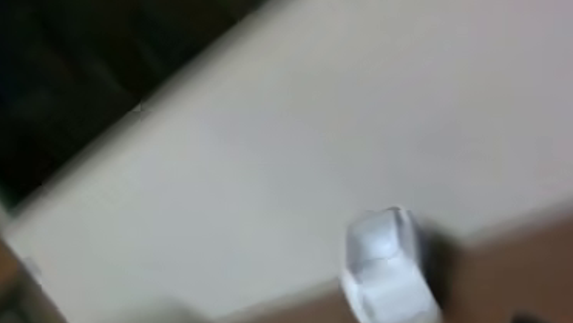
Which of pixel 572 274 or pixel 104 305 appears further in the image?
pixel 104 305

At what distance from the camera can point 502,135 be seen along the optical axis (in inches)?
23.19

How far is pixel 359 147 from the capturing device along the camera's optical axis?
2.144ft

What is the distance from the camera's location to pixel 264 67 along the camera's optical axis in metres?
0.66

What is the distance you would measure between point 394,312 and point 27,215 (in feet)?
2.52

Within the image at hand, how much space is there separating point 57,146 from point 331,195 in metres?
0.68

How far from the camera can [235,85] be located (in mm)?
683

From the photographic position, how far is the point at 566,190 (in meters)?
0.59

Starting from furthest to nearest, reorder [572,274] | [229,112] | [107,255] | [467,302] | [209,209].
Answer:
1. [107,255]
2. [209,209]
3. [229,112]
4. [467,302]
5. [572,274]

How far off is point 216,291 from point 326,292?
206 millimetres

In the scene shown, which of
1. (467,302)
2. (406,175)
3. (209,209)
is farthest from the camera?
(209,209)

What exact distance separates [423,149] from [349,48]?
0.15m

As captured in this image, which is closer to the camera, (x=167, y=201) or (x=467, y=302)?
(x=467, y=302)

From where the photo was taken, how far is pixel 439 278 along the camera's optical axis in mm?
600

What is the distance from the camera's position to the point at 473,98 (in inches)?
23.04

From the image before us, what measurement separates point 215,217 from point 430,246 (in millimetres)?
319

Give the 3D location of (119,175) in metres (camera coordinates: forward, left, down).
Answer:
(0.823, 0.282, 0.023)

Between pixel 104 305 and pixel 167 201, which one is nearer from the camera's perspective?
pixel 167 201

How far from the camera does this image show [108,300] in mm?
961

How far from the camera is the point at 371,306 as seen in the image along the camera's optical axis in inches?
21.77

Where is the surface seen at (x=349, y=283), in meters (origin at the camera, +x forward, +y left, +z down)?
(0.559, -0.069, 0.136)

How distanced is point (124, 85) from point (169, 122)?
256mm

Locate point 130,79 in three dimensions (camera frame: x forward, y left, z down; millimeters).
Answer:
(933, 296, -155)
